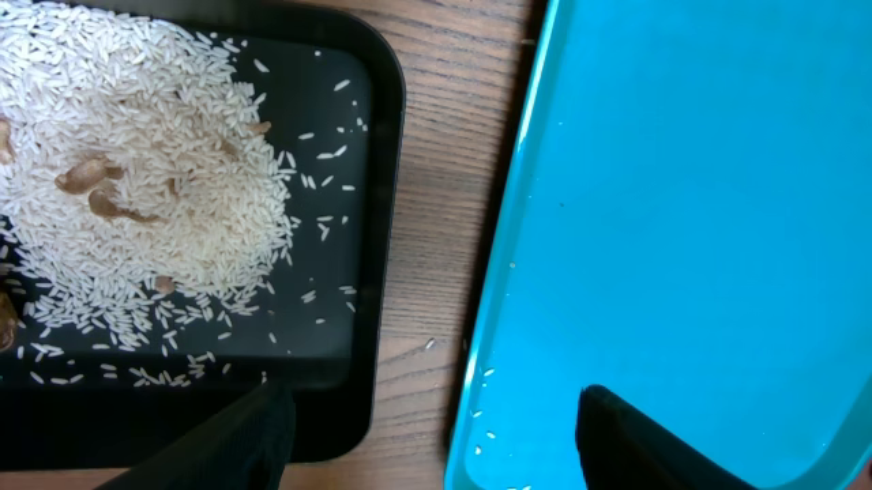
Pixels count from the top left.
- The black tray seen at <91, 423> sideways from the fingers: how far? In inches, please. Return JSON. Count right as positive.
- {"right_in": -6.3}
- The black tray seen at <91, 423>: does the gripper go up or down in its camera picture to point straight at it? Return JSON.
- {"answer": "down"}
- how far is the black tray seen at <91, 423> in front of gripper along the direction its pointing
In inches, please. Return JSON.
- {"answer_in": 2.9}
